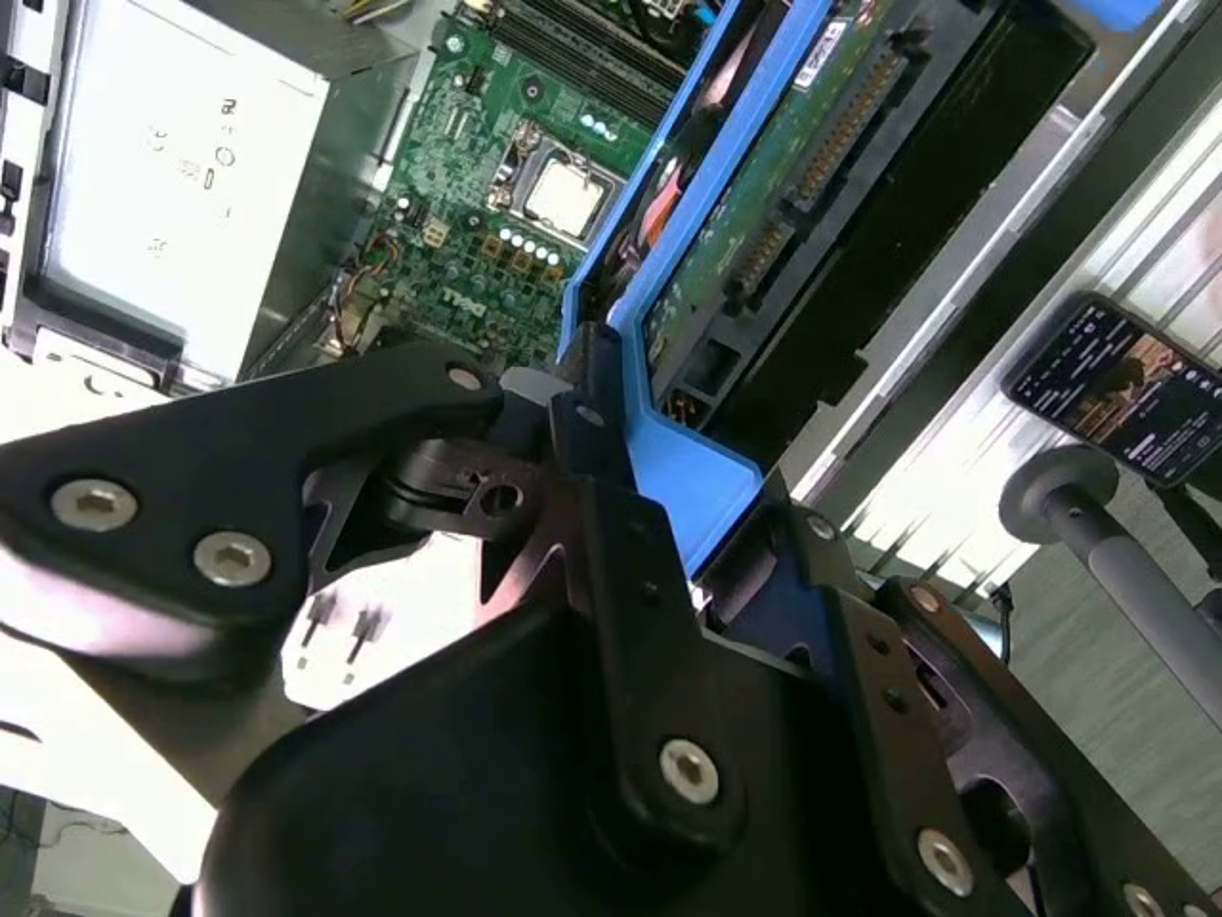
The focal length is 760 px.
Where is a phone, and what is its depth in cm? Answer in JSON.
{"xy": [1100, 377], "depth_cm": 47.3}
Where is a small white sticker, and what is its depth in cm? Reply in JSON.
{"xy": [837, 27], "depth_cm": 12.9}
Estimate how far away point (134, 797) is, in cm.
6.7
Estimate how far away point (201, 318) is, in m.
0.296
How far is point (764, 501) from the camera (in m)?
0.135
